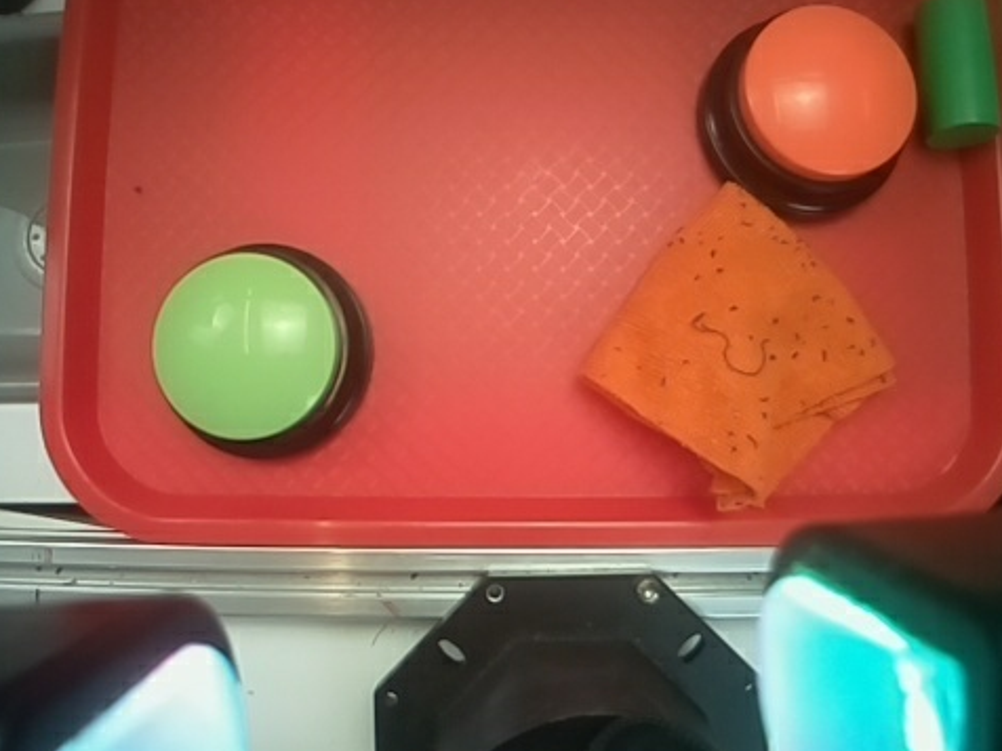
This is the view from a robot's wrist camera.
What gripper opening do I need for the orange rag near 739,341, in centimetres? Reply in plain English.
The breadth of the orange rag near 739,341 is about 10.2 cm.
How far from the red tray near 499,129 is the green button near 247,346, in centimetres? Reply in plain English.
Measured point to point, the green button near 247,346 and the red tray near 499,129 are 13.9 cm apart.
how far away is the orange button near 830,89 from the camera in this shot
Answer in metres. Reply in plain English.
The orange button near 830,89 has a depth from the camera of 0.261 m.
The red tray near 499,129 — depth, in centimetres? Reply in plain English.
Seen from the camera, the red tray near 499,129 lies at a depth of 29.6 cm.
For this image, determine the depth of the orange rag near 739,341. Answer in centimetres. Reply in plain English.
The camera sees the orange rag near 739,341 at a depth of 25.4 cm.
